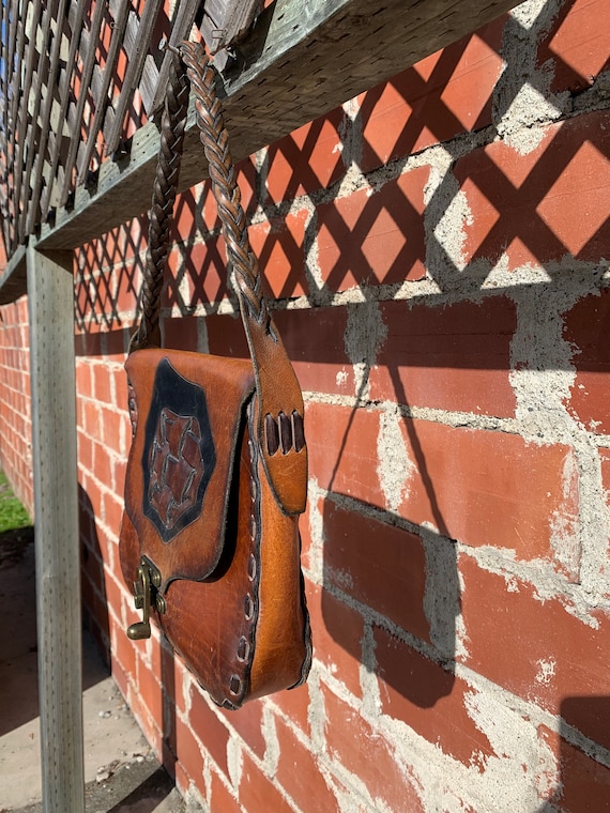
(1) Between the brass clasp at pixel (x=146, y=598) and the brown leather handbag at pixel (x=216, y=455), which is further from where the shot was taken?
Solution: The brass clasp.
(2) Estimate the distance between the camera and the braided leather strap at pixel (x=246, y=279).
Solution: 679 millimetres.
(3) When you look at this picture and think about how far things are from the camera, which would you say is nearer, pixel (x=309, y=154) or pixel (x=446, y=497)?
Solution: Pixel (x=446, y=497).
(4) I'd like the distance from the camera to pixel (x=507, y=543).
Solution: 901 millimetres.
